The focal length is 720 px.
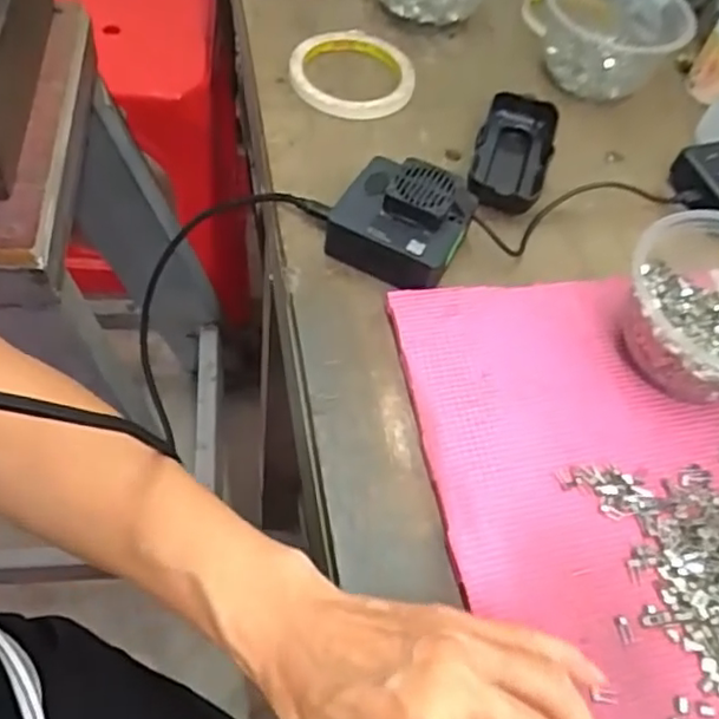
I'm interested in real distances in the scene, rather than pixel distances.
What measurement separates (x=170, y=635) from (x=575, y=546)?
0.651m

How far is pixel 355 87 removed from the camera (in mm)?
555

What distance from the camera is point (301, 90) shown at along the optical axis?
1.795ft

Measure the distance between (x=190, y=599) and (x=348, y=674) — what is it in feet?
0.251

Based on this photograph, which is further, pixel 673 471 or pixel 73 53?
pixel 73 53

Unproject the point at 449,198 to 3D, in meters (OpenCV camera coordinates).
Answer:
(0.055, -0.100, 0.448)

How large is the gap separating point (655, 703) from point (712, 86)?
19.23 inches

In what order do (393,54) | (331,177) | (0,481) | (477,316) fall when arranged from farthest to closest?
(393,54), (331,177), (477,316), (0,481)

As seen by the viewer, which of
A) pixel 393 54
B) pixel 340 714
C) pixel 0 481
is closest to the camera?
pixel 340 714

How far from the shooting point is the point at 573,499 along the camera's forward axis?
38.3 centimetres

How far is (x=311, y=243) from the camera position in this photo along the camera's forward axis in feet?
1.544

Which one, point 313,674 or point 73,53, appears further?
point 73,53

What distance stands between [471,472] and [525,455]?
3.4 centimetres

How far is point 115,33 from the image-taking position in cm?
99.1

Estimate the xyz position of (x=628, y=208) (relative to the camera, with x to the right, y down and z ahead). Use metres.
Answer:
(0.188, -0.105, 0.508)

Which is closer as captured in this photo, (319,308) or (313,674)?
(313,674)

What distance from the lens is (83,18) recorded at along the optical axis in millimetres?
640

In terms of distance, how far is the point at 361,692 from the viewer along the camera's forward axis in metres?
0.264

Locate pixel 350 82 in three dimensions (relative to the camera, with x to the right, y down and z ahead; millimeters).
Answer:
(-8, -215, 557)

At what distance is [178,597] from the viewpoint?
30.3 cm

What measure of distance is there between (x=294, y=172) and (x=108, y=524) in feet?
0.931

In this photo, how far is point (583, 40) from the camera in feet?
1.950
